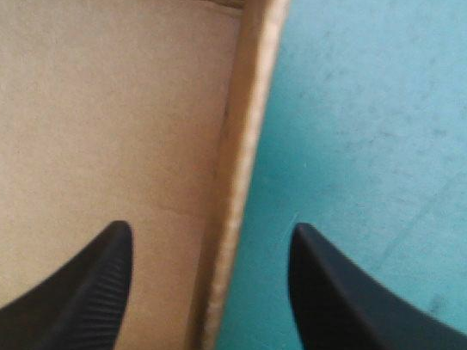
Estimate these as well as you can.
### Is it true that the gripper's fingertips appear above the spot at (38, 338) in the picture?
Yep

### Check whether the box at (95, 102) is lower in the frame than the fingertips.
Nope

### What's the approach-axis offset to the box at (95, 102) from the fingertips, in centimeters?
8.3cm

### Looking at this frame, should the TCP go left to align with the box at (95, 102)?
Yep

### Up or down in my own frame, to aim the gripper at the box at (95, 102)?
Up

